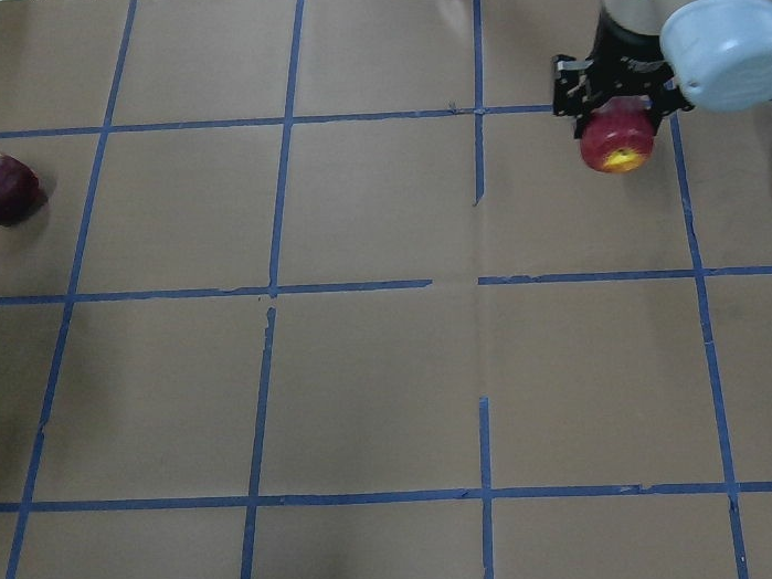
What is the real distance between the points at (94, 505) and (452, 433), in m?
0.379
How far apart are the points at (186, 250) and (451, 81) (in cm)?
39.5
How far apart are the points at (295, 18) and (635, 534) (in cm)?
79.4
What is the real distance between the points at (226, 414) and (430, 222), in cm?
31.6
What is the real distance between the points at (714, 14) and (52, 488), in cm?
77.5
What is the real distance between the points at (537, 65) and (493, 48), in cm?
6.8
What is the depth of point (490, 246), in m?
0.903
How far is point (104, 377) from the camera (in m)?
0.863
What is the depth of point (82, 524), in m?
0.797
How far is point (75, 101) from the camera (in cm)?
103.3
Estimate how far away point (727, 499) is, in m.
0.771
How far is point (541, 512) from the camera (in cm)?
77.4
